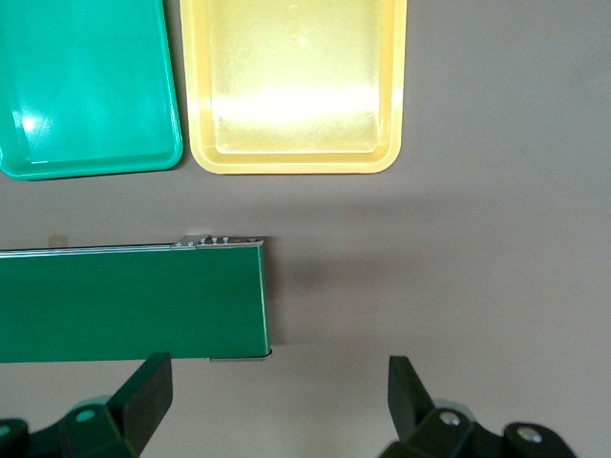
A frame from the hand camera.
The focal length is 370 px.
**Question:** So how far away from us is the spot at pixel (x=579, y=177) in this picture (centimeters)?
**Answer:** 48.5 centimeters.

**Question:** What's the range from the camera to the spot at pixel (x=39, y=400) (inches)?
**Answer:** 23.2 inches.

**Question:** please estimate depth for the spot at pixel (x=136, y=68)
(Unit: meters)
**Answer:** 0.474 meters.

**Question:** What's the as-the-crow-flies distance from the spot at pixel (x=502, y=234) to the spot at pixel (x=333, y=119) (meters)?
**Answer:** 0.279 meters.

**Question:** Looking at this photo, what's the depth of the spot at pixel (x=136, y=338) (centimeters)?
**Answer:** 48.2 centimeters.

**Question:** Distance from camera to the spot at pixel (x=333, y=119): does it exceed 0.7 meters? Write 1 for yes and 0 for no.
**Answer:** 0

